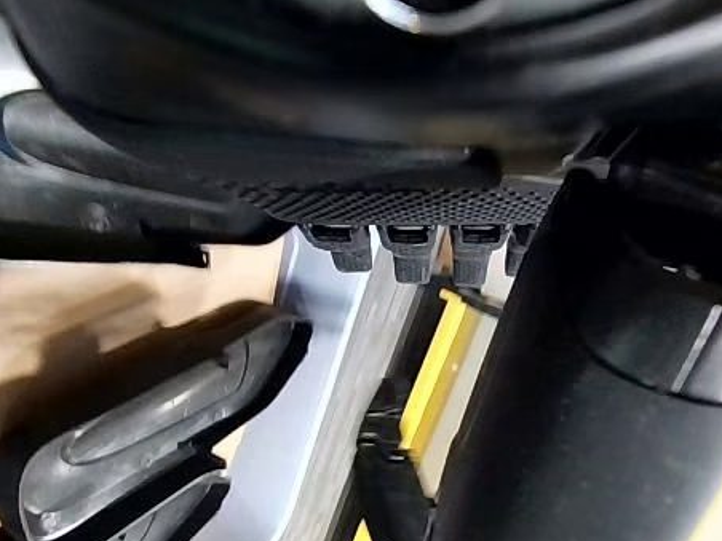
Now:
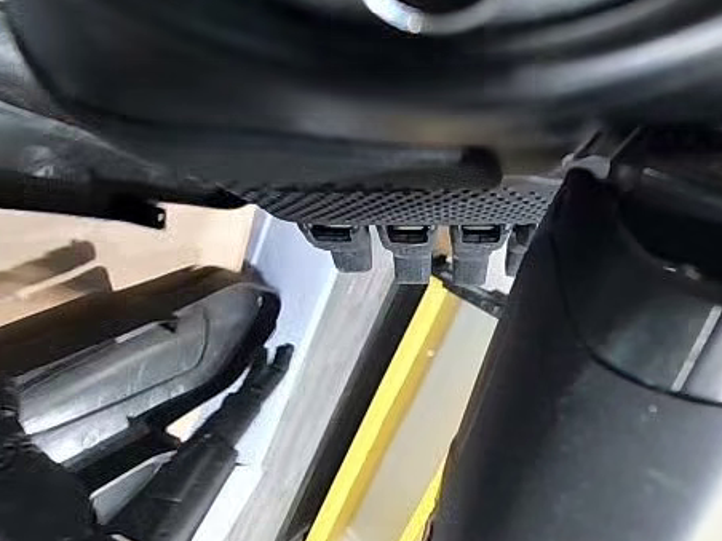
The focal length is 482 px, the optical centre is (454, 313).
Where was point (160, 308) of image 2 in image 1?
[208, 344]
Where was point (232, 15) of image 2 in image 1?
on the gripper
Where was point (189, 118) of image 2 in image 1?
on the gripper
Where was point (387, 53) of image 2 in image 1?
on the gripper
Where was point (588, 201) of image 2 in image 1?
on the gripper
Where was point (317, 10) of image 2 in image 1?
on the gripper
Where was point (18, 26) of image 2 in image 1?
on the gripper
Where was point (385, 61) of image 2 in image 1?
on the gripper
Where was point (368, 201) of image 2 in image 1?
on the gripper
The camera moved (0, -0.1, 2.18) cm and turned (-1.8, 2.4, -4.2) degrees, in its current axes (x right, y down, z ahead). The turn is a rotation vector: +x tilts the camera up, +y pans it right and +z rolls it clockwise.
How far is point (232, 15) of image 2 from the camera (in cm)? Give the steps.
Same point in image 1: it moves with the camera, so can't triangulate
Estimated depth ≈ 4.6 cm
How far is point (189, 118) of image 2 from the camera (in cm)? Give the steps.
Same point in image 1: it moves with the camera, so can't triangulate
Estimated depth ≈ 5.2 cm
